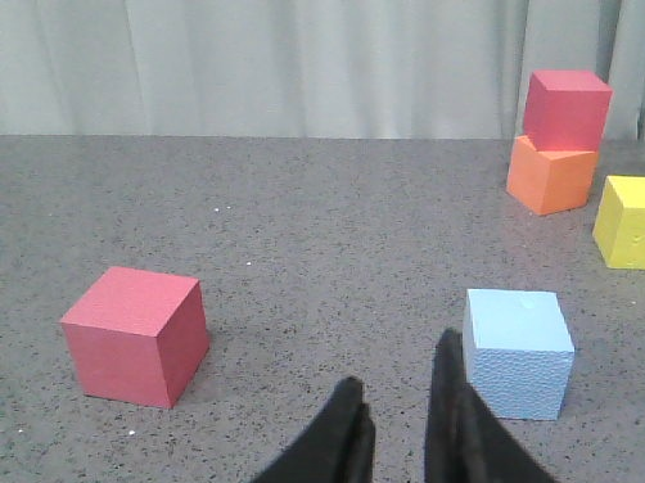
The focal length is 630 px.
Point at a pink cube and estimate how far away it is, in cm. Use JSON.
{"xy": [135, 333], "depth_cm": 36.6}
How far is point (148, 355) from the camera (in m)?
0.37
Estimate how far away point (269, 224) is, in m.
0.59
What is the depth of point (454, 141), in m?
0.78
